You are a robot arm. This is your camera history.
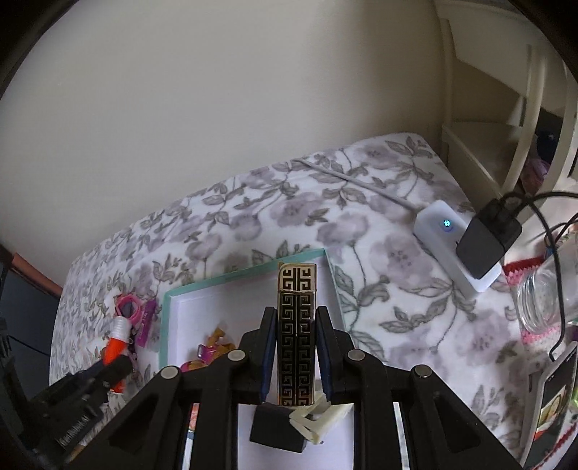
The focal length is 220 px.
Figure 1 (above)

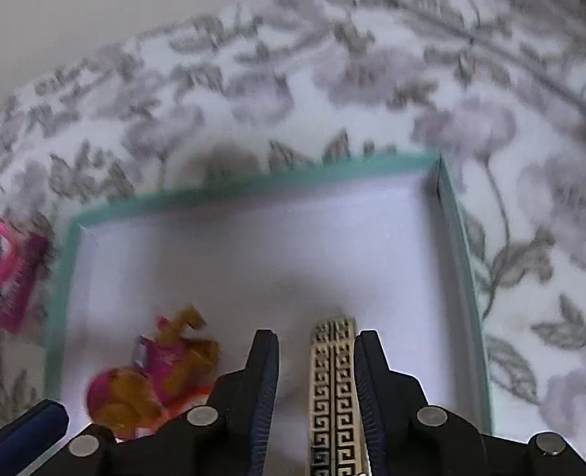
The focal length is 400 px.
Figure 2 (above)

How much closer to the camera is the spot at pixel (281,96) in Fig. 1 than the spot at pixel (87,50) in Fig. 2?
8.1 centimetres

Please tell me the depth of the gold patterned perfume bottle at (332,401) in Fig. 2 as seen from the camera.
14.1 centimetres

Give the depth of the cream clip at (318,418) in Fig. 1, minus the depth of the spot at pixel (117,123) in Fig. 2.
-16.4 centimetres

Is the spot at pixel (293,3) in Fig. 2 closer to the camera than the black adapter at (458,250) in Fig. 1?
no

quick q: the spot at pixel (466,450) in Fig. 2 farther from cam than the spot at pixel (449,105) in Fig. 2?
no

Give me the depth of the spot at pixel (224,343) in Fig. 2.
20.1 centimetres

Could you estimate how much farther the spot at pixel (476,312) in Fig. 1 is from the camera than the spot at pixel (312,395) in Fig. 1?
6.6 centimetres

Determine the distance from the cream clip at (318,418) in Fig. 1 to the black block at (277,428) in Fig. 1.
4.5 centimetres

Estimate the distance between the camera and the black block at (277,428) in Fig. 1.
15.4 centimetres

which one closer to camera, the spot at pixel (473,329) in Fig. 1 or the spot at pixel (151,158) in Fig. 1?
the spot at pixel (473,329) in Fig. 1

